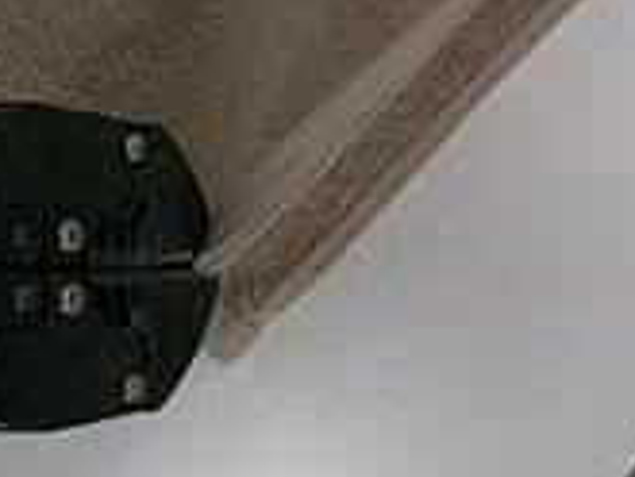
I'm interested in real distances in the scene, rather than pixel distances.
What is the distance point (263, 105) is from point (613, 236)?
15.5 centimetres

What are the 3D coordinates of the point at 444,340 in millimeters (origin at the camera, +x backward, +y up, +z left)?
(-306, -38, -47)

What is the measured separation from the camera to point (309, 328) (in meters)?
0.287

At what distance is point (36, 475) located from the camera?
26.8 cm

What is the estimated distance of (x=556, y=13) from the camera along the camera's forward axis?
0.940 ft

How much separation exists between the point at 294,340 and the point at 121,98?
0.094 m

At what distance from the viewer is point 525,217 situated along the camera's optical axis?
0.307 m

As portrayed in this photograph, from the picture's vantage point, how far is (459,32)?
0.270 meters

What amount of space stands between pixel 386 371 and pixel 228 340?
61mm

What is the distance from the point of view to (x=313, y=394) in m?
0.293

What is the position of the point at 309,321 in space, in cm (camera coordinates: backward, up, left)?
(-28.6, -2.8, 0.1)

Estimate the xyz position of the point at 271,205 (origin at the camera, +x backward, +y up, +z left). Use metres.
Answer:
(-0.250, 0.009, 0.012)

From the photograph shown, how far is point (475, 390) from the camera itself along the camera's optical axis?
12.38 inches

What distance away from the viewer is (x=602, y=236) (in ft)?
1.052

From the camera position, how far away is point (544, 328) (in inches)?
12.58
